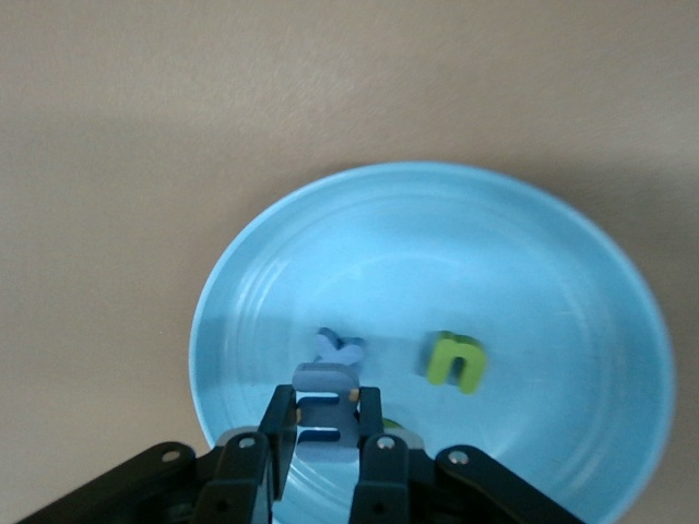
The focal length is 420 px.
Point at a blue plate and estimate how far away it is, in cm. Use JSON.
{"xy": [389, 255], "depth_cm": 18.6}
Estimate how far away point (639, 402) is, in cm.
16.8
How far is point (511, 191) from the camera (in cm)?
15.0
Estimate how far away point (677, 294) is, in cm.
17.5
